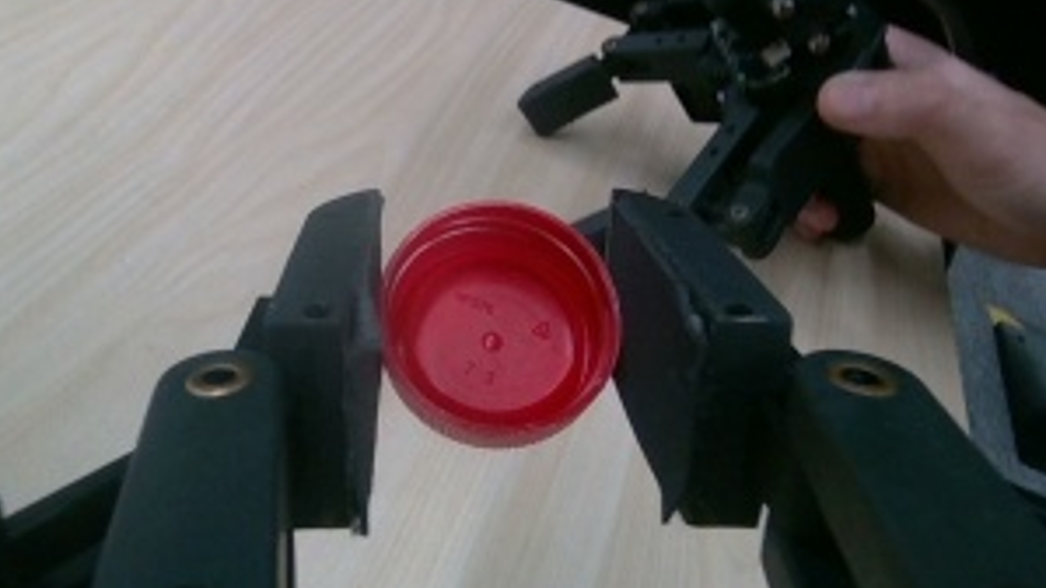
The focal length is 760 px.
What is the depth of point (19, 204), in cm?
25.9
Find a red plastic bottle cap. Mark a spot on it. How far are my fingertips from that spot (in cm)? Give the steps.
Where the fingertips would meet: at (488, 257), depth ≈ 11.4 cm
Red plastic bottle cap: at (495, 323), depth ≈ 9.5 cm
Ahead = object depth - fingertip depth = 9.5 - 11.4 = -1.9 cm
Right of the fingertips ≈ -0.1 cm
Down from the fingertips ≈ 0.7 cm
Total distance = √(ahead² + right² + down²) = √((-1.9)² + (-0.1)² + 0.7²) = 2.0 cm
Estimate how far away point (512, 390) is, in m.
0.090
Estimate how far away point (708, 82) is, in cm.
29.6
